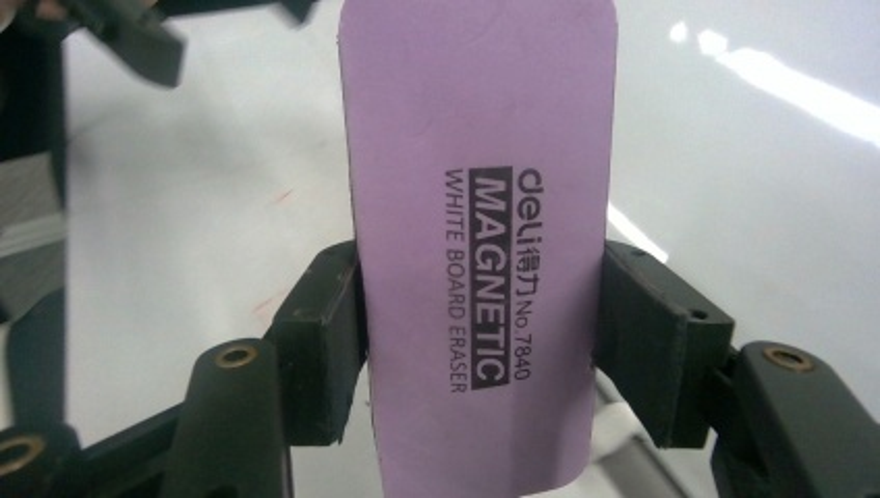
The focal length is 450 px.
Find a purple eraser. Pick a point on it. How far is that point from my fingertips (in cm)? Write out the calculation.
Where the fingertips would meet: at (474, 274), depth ≈ 11.2 cm
Purple eraser: at (478, 77), depth ≈ 7.5 cm
Ahead = object depth − fingertip depth = 7.5 − 11.2 = -3.7 cm
Right of the fingertips ≈ -0.2 cm
Down from the fingertips ≈ -3.5 cm
Total distance = √(ahead² + right² + down²) = √((-3.7)² + (-0.2)² + (-3.5)²) = 5.1 cm
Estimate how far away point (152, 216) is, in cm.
26.9
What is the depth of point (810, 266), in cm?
25.7
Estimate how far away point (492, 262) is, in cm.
8.2
